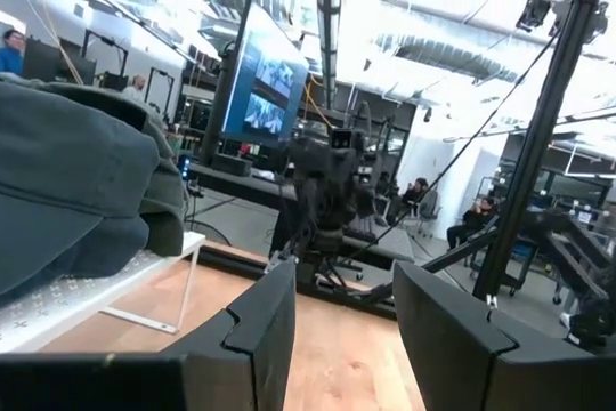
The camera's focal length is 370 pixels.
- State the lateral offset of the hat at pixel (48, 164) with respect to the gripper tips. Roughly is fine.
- I'd say 17 cm left.
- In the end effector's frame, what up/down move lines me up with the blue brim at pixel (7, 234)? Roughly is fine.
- The gripper should go 3 cm down.
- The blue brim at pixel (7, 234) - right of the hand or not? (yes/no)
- No.
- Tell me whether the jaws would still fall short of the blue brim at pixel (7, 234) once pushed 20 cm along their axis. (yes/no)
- No.
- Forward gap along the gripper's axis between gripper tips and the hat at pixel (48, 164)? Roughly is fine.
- Approx. 12 cm.
